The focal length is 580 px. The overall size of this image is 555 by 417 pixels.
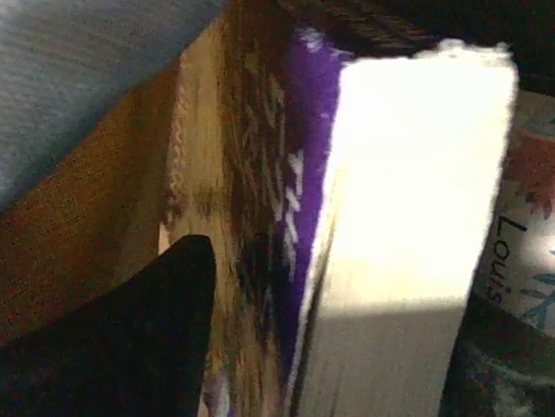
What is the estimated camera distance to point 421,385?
8.1 cm

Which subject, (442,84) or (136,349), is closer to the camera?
(442,84)

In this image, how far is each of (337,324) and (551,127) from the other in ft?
0.237

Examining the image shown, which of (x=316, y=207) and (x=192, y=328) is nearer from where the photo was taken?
(x=316, y=207)

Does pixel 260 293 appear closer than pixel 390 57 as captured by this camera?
No

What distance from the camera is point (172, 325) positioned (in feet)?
0.369

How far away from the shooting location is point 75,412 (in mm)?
72

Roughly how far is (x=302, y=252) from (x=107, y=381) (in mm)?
33

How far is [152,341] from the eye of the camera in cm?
10.1

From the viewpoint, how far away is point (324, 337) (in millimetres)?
74

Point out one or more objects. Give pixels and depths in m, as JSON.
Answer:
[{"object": "thick purple book", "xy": [390, 199], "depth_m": 0.068}]

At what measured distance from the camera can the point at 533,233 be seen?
11.9 cm

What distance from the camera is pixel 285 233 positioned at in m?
0.082

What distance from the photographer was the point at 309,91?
0.072 metres

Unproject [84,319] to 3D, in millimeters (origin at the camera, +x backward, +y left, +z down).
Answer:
(-93, 30, 17)

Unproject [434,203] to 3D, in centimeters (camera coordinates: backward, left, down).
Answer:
(-6.9, -1.9, -0.1)
